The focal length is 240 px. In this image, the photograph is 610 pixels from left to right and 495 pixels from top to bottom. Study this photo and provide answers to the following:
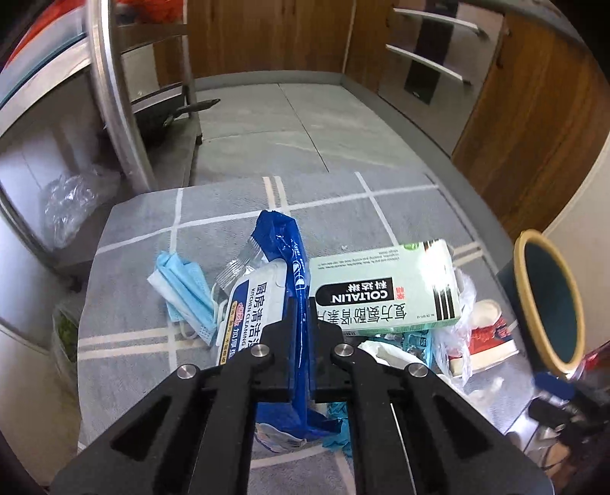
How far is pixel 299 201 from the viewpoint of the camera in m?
0.28

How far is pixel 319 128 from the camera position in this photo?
2.878 ft

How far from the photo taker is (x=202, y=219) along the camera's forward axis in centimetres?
25.2

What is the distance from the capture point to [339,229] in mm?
263

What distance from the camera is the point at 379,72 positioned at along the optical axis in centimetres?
90.0

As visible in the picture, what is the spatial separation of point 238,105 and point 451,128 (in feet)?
3.14

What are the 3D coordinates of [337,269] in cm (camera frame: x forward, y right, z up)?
(20.1, 3.1, -1.6)

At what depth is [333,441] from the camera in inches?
4.80

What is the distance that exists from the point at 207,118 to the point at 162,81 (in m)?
0.65

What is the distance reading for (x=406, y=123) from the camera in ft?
2.79

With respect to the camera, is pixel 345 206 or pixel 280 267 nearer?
pixel 280 267

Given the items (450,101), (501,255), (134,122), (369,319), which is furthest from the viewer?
(450,101)

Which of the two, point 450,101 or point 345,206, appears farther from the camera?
point 450,101

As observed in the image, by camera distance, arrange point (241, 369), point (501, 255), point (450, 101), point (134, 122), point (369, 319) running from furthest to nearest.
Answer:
point (450, 101)
point (501, 255)
point (134, 122)
point (369, 319)
point (241, 369)

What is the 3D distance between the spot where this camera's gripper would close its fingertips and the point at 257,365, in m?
0.06

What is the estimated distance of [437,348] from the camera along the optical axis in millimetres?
161

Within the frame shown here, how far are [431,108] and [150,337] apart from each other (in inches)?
40.20

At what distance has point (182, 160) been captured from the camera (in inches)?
20.14

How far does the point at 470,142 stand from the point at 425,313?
0.72m

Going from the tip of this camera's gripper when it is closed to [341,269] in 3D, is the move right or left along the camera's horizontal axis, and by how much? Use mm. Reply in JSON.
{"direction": "right", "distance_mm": 34}

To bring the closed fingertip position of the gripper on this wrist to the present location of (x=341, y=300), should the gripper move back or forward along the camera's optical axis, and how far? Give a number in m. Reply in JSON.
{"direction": "forward", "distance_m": 0.052}

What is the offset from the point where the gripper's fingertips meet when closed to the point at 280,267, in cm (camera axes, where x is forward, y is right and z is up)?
(1.6, -1.3, 2.4)

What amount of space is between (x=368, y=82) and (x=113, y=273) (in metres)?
1.39

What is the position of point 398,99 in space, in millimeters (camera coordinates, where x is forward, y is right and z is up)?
(852, 442, 691)

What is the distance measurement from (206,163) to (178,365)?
0.68m

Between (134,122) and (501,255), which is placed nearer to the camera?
(134,122)

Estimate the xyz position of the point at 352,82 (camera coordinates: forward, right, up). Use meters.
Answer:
(1.180, 0.318, 1.054)
